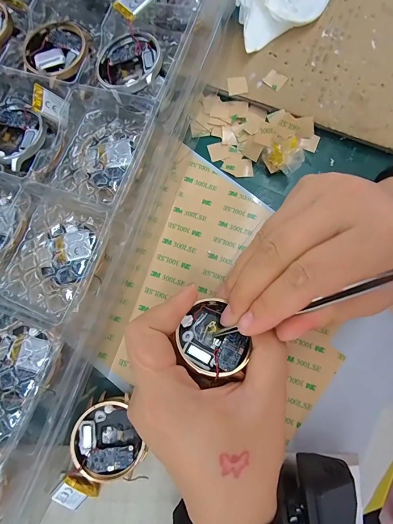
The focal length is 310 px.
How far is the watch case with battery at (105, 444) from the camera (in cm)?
19.0
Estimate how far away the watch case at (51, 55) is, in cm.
21.1
